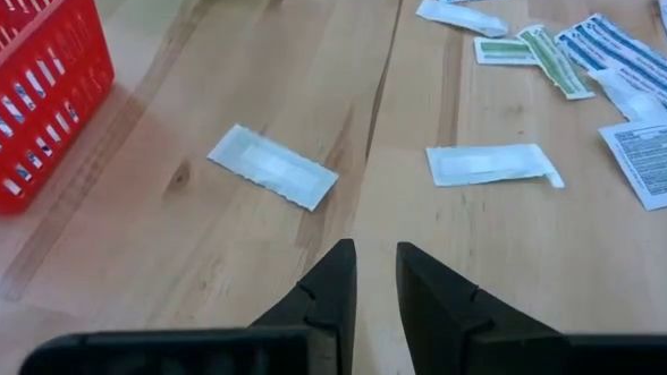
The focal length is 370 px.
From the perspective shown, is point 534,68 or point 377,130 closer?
point 377,130

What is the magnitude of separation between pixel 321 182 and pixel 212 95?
8.0 centimetres

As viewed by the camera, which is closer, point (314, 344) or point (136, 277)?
point (314, 344)

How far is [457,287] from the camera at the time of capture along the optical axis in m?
0.07

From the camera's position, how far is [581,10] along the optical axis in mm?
254

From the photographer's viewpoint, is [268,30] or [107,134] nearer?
[107,134]

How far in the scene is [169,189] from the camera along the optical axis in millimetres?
169

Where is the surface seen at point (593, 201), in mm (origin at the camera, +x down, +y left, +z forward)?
(7, -127, 173)

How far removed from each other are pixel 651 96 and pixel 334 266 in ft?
0.78

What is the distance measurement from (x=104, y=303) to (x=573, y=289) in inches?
7.46

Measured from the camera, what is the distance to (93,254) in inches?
6.01

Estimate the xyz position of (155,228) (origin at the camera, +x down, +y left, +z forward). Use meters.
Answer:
(0.018, 0.076, 0.159)

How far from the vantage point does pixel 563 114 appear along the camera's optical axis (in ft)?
0.66

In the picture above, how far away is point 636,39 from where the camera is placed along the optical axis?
23.9 centimetres

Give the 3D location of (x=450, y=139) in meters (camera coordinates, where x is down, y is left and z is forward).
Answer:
(-0.025, -0.061, 0.190)

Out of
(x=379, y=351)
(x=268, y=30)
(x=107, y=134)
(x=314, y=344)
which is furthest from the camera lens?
(x=268, y=30)

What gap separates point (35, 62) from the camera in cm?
14.4

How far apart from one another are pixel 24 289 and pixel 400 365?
147mm

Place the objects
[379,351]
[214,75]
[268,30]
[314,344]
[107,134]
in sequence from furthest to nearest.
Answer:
[268,30] > [214,75] > [107,134] > [379,351] > [314,344]

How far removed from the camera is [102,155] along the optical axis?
0.18m

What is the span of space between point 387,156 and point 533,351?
14.6 cm

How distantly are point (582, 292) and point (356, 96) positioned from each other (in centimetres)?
14.2

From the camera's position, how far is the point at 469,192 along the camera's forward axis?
0.17 m
